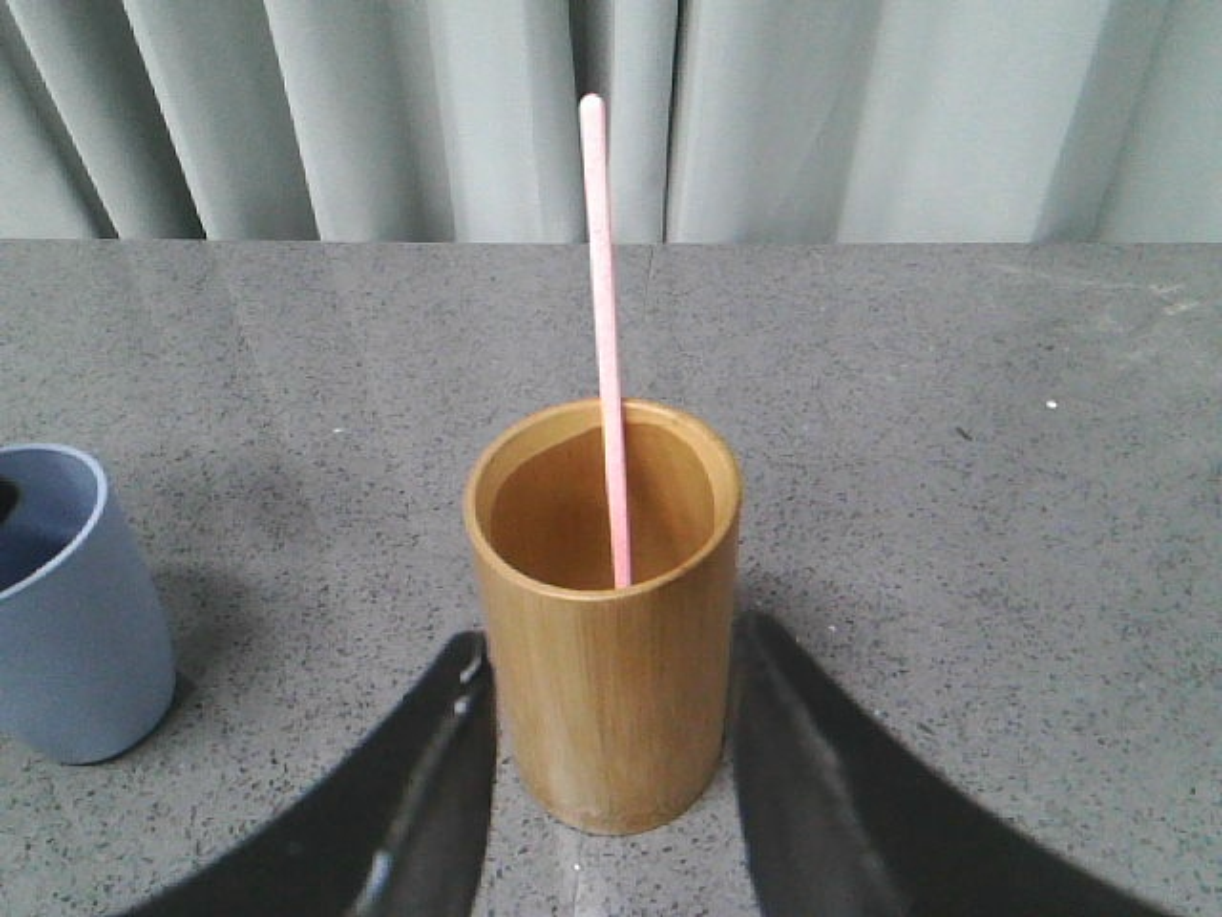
The bamboo cylinder has a depth from the camera of 258 mm.
The blue cup has a depth from the camera of 314 mm.
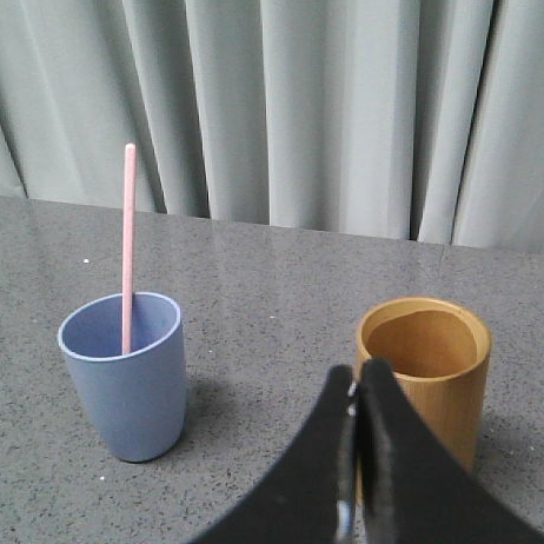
The blue cup has a depth from the camera of 377 mm.
